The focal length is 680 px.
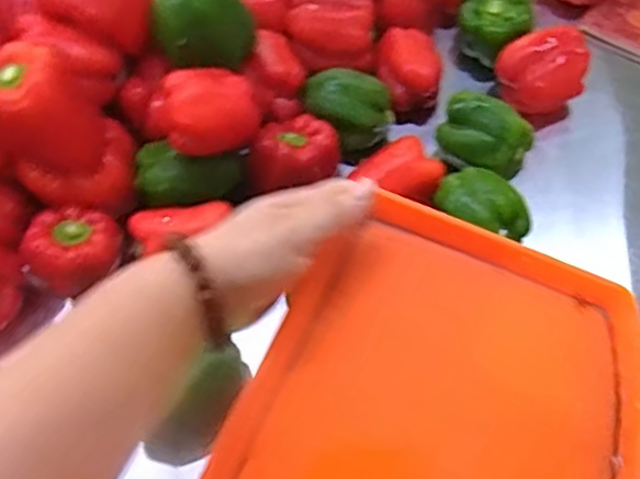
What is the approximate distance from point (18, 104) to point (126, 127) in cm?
13.9

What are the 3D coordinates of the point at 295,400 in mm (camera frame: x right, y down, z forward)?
(-12, 93, 391)

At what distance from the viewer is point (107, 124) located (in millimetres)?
681

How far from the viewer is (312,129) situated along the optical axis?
0.682 metres

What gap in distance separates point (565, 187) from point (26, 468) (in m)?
0.567

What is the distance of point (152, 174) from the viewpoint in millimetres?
666

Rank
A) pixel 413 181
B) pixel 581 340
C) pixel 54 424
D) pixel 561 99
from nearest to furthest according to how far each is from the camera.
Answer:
1. pixel 54 424
2. pixel 581 340
3. pixel 413 181
4. pixel 561 99

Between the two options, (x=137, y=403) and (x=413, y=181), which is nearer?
(x=137, y=403)

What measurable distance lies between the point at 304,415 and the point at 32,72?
36.7cm

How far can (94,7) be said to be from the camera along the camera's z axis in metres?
0.659

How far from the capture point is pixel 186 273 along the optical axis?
36.4cm

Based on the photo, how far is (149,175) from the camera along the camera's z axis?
2.183 feet

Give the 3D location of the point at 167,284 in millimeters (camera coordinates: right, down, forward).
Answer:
(-73, 23, 359)

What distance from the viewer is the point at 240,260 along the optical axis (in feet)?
1.206

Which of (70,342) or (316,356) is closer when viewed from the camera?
(70,342)

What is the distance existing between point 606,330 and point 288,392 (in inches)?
7.42

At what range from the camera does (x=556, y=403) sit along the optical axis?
14.56 inches

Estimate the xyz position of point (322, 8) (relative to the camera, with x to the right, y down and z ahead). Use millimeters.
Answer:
(8, -239, 731)

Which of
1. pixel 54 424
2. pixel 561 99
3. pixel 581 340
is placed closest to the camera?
pixel 54 424

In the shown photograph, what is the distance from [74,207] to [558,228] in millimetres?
463

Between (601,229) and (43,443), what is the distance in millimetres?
549

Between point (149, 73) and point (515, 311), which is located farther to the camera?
point (149, 73)

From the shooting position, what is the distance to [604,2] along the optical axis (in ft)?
2.664
